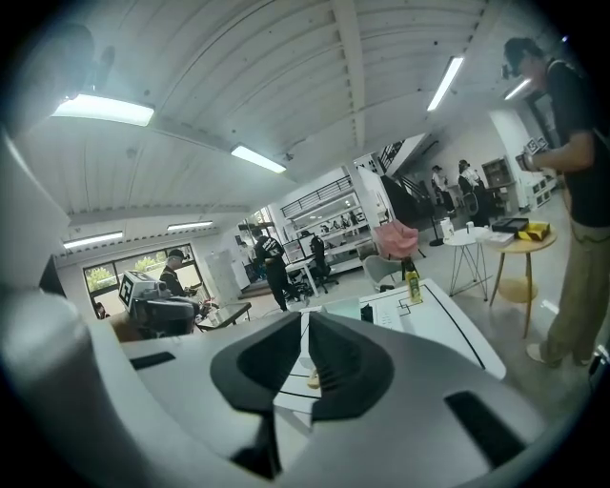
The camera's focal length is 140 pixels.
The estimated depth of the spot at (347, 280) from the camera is 2.96 meters.
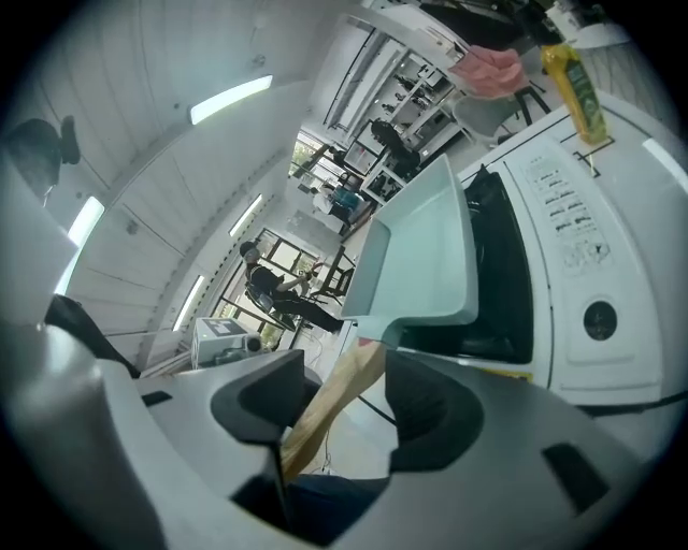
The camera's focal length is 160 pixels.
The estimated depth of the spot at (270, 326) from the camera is 4.42 meters.
